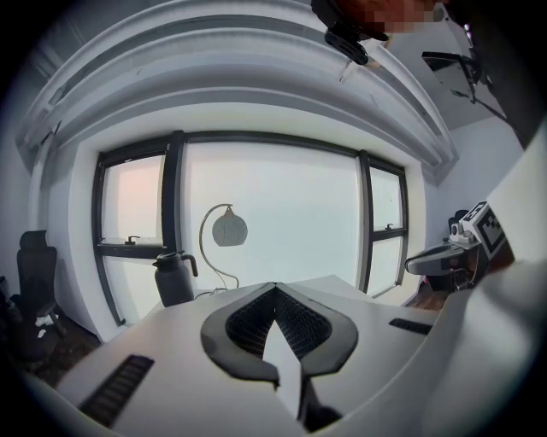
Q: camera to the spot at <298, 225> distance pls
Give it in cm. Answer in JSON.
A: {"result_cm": 102.8}
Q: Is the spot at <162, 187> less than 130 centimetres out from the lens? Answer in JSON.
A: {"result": true}
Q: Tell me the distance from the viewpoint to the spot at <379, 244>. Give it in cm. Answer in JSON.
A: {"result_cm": 123.4}
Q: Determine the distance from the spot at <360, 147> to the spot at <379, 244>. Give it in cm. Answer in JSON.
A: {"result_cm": 109.1}
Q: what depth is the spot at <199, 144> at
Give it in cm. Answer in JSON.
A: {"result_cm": 85.8}
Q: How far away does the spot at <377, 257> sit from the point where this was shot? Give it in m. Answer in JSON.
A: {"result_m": 1.236}
